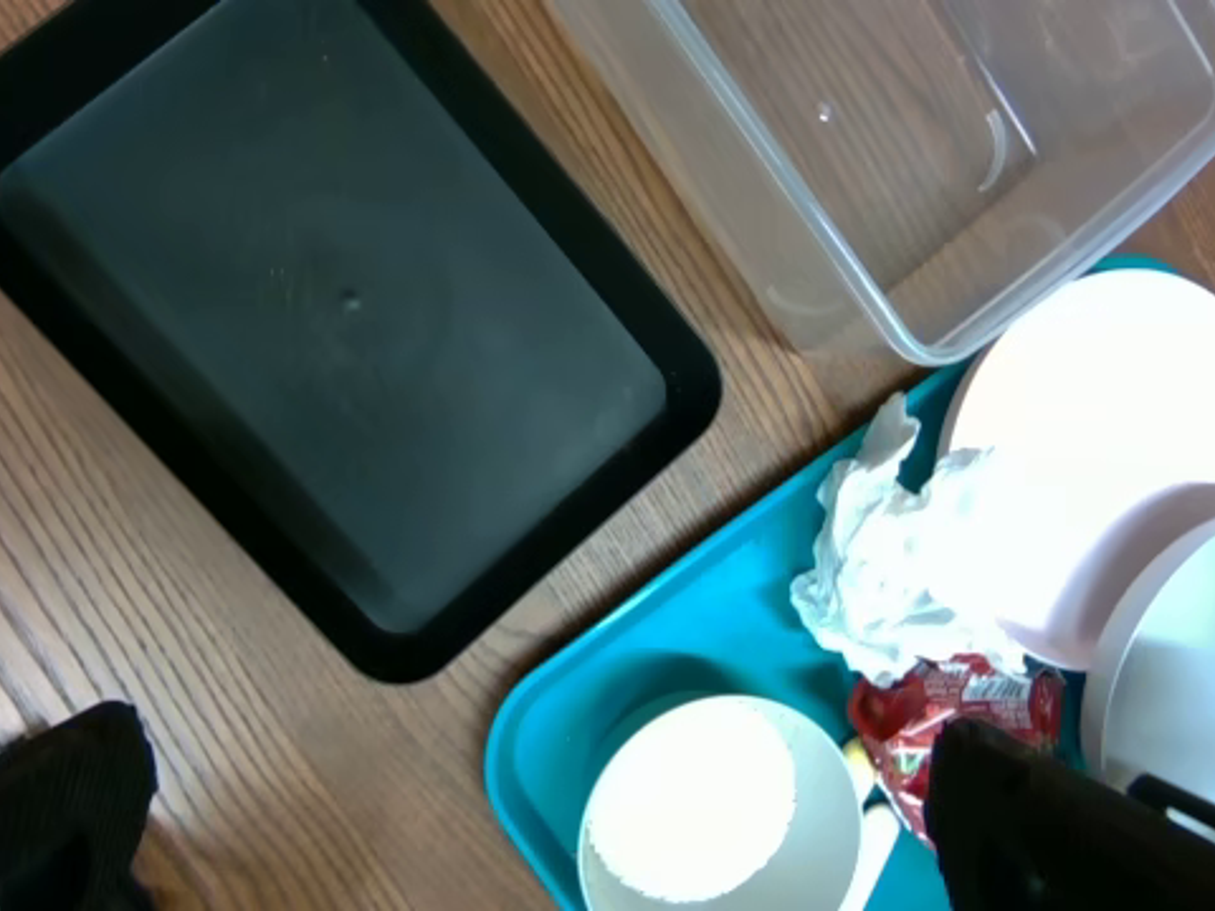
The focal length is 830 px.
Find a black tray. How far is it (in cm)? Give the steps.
Pixel: (261, 454)
Endpoints: (141, 433), (500, 98)
Span in pixels = sqrt((500 - 141)^2 + (433 - 98)^2) = 491 px
Real span: about 20.4 cm
Distance from the camera = focal length * real span / span in pixels = 830 * 20.4 / 491 = 34.5 cm
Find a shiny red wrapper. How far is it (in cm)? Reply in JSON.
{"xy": [947, 692], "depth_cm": 36.1}
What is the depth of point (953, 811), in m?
0.091
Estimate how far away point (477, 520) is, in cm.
35.6
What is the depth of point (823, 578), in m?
0.356
